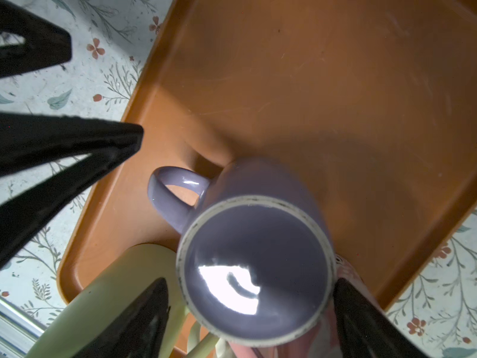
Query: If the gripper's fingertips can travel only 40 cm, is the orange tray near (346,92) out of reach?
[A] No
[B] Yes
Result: A
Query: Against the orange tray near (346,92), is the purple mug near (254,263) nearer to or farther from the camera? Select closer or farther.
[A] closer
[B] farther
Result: A
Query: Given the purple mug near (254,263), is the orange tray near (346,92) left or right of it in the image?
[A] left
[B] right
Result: B
